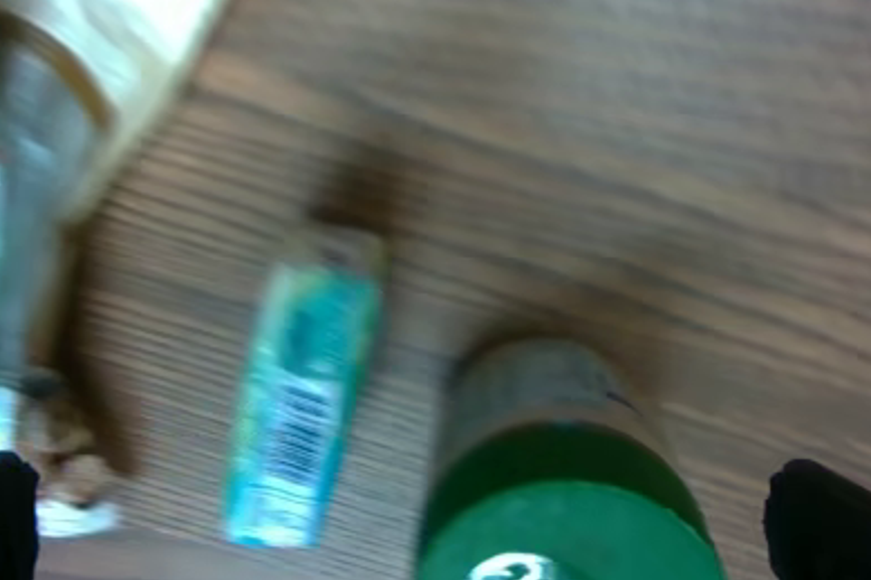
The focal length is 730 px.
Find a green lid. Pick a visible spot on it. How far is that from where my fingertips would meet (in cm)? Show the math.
Where the fingertips would meet: at (419, 494), depth ≈ 9.5 cm
Green lid: at (565, 556), depth ≈ 14.2 cm
Ahead = object depth − fingertip depth = 14.2 − 9.5 = 4.7 cm
Right of the fingertips ≈ 2.9 cm
Down from the fingertips ≈ 3.0 cm
Total distance = √(ahead² + right² + down²) = √(4.7² + 2.9² + 3.0²) = 6.3 cm
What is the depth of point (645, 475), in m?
0.147
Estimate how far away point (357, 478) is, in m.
0.236
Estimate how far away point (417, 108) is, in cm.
21.2
